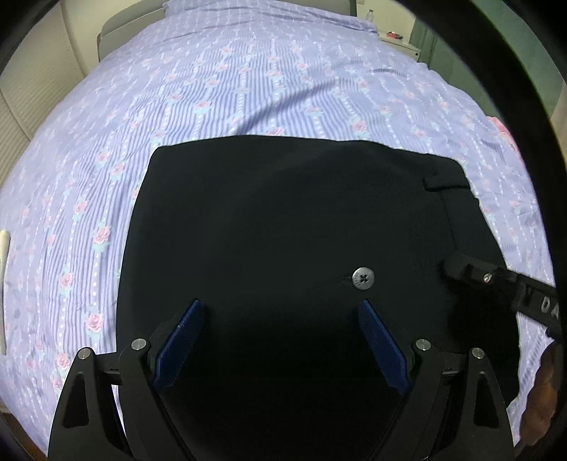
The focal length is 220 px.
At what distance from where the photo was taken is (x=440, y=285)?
12.9 cm

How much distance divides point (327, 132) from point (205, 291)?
7.73 inches

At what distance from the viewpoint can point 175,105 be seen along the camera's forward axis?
0.783 ft

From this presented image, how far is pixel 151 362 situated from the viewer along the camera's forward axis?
0.062 m

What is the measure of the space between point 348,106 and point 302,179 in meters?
0.165

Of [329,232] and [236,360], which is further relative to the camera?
[329,232]

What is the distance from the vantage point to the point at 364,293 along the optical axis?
13.1 cm

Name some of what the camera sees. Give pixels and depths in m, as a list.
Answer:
- pants (283, 230): 0.146 m

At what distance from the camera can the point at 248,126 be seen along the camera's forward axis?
0.215 m

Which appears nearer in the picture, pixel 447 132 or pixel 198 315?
pixel 198 315

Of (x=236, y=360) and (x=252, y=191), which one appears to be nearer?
(x=236, y=360)

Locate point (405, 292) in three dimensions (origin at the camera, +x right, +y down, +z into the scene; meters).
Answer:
(0.083, 0.034, 0.129)

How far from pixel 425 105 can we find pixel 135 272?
457 mm

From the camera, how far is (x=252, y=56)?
0.304 meters

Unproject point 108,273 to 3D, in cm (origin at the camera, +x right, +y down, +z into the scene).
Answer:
(-15.5, 2.9, 14.9)

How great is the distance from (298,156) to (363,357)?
6.18 inches

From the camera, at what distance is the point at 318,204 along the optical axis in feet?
0.507

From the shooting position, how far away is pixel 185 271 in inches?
5.34
